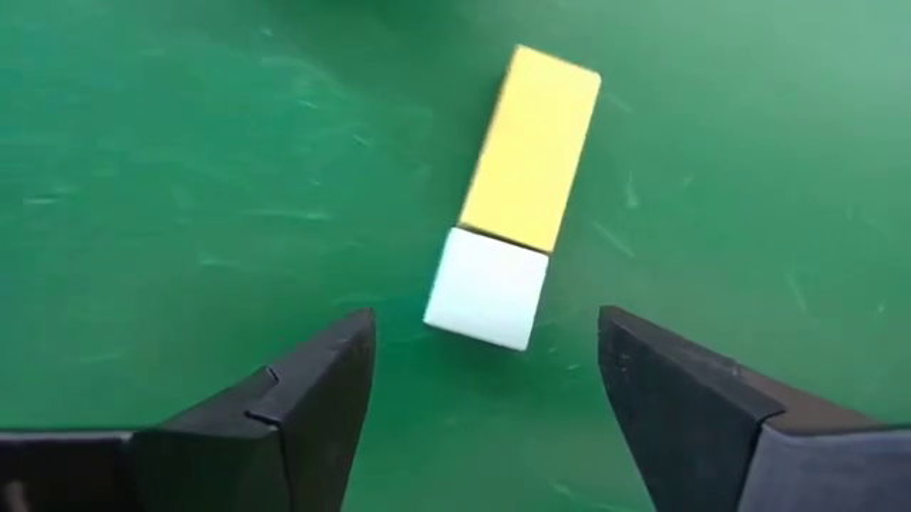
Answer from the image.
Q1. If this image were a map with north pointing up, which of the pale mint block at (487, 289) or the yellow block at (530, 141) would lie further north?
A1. the yellow block

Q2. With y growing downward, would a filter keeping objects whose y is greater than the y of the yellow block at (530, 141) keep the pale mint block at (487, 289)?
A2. yes

